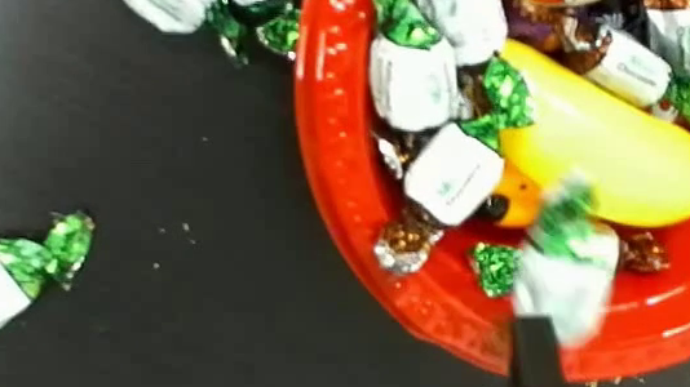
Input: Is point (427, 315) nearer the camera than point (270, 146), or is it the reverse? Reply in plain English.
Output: Comparing point (427, 315) with point (270, 146), the nearer to the camera is point (427, 315).
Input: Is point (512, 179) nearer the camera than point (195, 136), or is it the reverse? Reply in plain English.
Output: Comparing point (512, 179) with point (195, 136), the nearer to the camera is point (512, 179).
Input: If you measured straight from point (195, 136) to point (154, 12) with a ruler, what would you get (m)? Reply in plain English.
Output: Point (195, 136) and point (154, 12) sit about 0.039 meters from each other.
